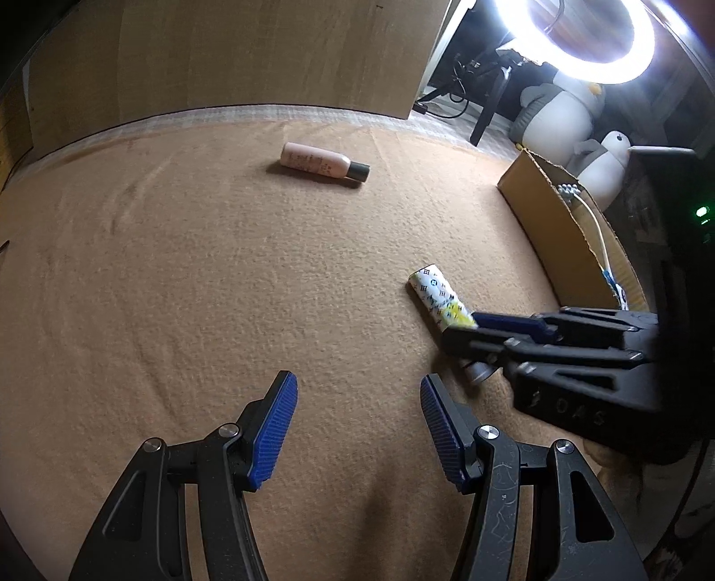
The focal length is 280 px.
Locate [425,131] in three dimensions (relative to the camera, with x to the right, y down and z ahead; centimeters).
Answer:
(9.1, -23.9, 31.5)

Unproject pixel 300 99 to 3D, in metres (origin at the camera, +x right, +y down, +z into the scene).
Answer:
(-0.071, -0.248, 0.258)

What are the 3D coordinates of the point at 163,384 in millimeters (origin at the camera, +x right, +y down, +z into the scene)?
(-100, 41, 111)

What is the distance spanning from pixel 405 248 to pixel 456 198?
0.345 ft

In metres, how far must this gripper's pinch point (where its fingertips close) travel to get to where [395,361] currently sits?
0.032

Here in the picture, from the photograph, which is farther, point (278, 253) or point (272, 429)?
point (278, 253)

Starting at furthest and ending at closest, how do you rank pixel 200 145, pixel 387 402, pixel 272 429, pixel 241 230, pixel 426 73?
pixel 426 73 > pixel 200 145 > pixel 241 230 > pixel 387 402 > pixel 272 429

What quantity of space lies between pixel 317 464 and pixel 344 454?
0.015 m

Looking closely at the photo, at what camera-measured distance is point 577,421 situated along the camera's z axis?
6.5cm

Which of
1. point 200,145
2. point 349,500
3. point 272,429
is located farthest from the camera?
point 200,145

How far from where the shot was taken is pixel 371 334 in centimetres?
15.8

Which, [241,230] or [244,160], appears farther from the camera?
[244,160]

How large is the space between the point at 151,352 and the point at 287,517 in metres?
0.110

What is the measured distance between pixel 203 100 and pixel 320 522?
39.7cm

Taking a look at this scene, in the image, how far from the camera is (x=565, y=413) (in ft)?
0.230

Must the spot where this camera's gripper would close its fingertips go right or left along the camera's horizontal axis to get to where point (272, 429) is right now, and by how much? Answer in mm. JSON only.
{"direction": "left", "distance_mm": 29}

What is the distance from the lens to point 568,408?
0.069 metres

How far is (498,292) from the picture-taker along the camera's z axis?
0.207 metres

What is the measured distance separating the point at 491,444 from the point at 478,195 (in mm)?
274

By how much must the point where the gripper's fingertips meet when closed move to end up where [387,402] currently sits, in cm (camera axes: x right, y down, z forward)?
(1.6, 1.8, 1.2)

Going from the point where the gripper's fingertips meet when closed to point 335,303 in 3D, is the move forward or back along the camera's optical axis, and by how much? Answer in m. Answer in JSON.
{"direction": "forward", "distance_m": 0.030}

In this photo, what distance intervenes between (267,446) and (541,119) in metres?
0.650

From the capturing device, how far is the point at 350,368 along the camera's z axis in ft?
0.478

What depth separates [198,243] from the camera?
5.92 inches

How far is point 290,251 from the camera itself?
0.548ft

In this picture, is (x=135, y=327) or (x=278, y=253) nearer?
(x=135, y=327)

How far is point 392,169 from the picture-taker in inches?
9.43
